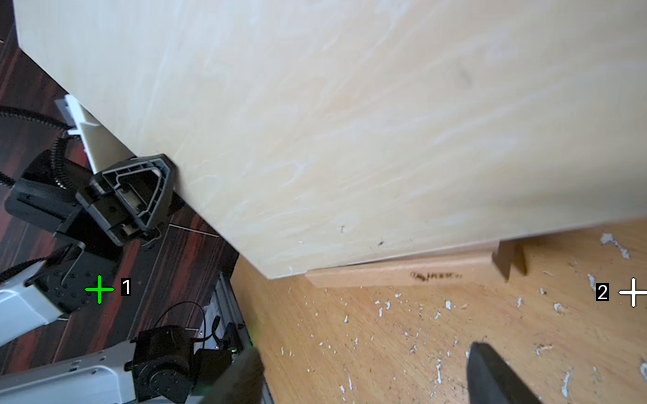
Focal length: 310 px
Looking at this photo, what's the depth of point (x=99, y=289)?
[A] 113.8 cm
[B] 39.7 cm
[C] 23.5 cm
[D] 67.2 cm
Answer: B
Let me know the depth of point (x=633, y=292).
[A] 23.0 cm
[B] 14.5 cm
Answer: B
